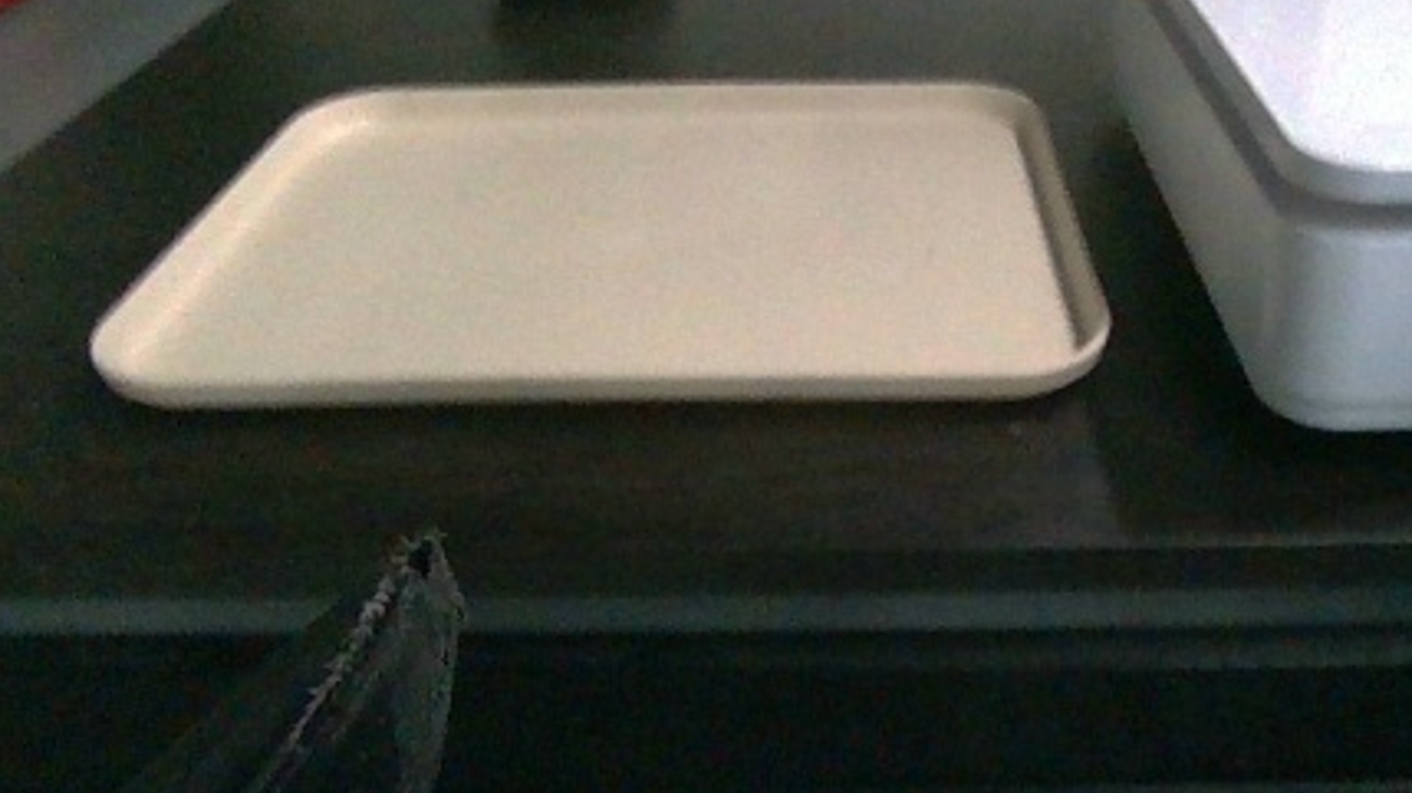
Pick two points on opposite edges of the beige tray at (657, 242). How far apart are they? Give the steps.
Real size ≈ 30.5 cm
Edges: (168, 250), (1076, 237)
Apparent size = √((1076 − 168)² + (250 − 237)²) = 908 px
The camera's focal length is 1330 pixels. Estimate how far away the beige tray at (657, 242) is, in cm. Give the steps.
Depth = focal length × real size ÷ apparent size = 1330 × 30.5 ÷ 908 = 44.7 cm
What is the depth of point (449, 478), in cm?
35.6
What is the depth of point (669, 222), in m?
0.48
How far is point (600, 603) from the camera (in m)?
0.33
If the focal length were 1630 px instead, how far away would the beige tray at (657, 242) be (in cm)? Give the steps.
Depth = focal length × real size ÷ apparent size = 1630 × 30.5 ÷ 908 = 54.8 cm
